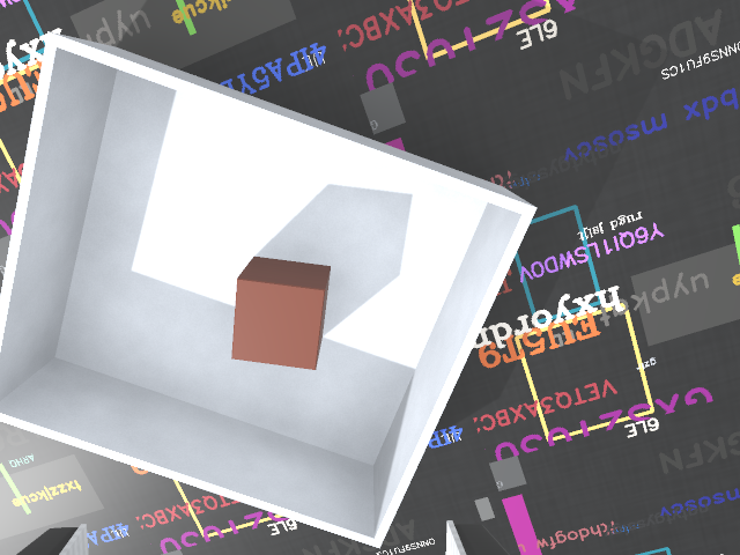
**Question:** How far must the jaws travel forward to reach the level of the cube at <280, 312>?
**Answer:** 0.144 m

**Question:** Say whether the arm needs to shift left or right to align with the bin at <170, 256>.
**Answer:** left

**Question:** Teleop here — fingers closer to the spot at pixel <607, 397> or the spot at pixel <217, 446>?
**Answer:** the spot at pixel <217, 446>

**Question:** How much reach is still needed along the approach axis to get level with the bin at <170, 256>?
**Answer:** 0.185 m

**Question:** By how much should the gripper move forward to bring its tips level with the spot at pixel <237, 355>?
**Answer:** 0.149 m

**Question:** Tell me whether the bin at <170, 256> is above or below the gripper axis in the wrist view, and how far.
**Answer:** up by 0.035 m

